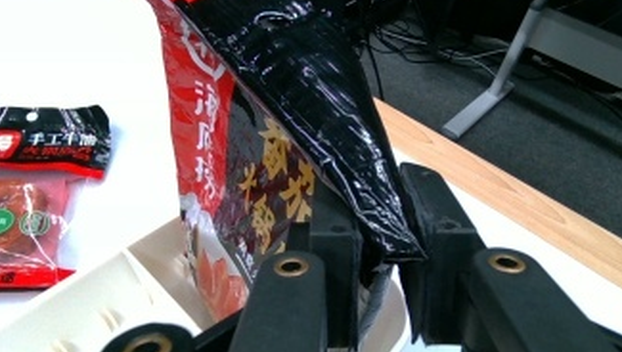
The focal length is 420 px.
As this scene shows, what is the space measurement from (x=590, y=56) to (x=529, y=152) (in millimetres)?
384

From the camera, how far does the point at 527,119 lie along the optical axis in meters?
1.554

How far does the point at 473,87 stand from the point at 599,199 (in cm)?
64.9

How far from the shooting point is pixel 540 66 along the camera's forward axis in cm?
182.7

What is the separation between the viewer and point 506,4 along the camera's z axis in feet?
5.791

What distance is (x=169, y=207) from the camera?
311mm

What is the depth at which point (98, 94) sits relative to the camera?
1.274ft

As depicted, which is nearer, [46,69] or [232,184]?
[232,184]

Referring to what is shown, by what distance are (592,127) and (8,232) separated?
6.097 ft

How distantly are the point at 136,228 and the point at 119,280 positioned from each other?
0.069m

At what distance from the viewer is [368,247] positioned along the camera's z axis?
78 mm

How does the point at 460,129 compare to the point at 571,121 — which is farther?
the point at 571,121

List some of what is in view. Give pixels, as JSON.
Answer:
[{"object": "bag", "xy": [261, 94]}]

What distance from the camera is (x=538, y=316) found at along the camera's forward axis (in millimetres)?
54

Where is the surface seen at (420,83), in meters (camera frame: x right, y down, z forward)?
(0.442, -0.376, 1.650)

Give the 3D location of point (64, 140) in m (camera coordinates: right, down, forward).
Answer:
(-0.188, -0.027, 0.331)

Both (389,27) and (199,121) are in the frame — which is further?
(389,27)

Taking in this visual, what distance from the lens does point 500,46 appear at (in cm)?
188.4
